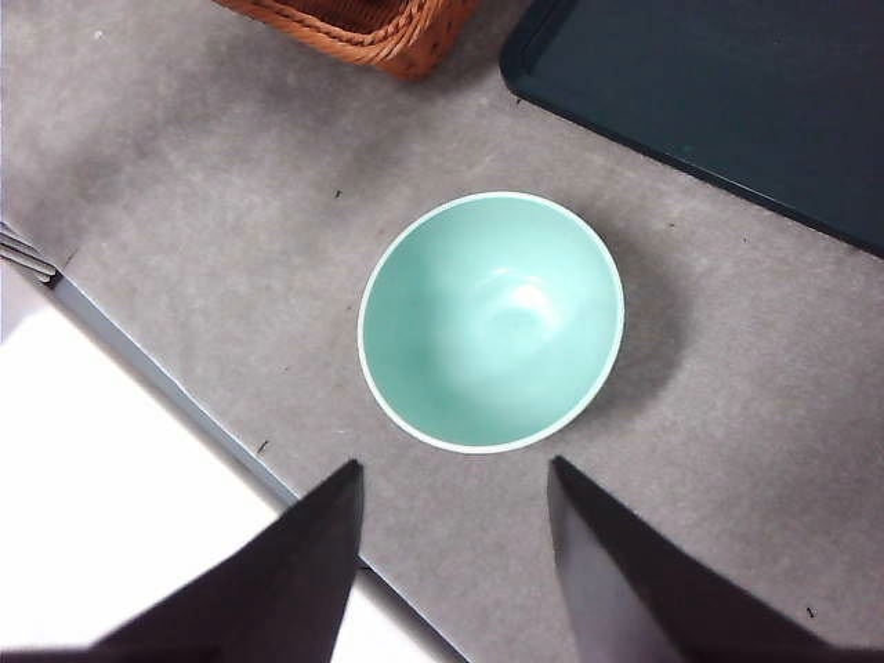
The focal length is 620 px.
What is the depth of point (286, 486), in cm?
34.1
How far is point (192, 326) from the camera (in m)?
0.393
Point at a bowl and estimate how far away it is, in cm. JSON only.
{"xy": [491, 322], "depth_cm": 32.9}
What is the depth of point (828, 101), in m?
0.303
